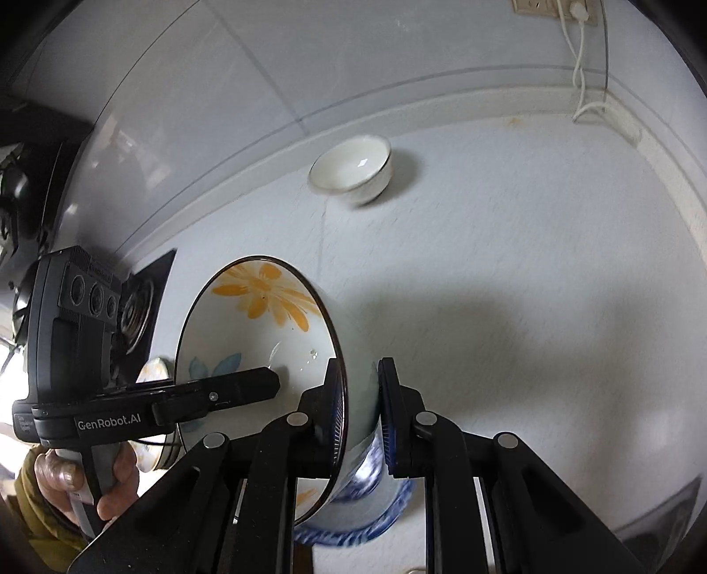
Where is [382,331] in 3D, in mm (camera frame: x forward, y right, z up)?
(271, 26, -34)

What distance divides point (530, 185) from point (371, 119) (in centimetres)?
27.3

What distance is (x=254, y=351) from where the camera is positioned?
6.90 inches

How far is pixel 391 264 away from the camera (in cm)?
29.7

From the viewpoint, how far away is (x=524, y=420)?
182 millimetres

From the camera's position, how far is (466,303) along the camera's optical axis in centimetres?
24.6

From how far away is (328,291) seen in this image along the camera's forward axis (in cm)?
31.9

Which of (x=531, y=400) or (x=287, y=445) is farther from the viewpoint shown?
(x=531, y=400)

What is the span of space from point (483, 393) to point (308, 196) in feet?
1.224

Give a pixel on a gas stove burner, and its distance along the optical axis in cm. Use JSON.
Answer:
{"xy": [137, 309], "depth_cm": 52.8}

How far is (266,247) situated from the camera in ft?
1.328

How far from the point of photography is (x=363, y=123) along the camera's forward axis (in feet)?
1.273

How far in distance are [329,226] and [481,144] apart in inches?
10.03

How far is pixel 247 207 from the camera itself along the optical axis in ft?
1.596

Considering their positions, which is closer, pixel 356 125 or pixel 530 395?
pixel 530 395

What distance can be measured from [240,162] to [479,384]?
55.0cm

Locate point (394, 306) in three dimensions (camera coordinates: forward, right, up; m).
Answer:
(0.276, 0.040, -0.009)

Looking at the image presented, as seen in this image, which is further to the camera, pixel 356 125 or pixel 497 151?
pixel 356 125
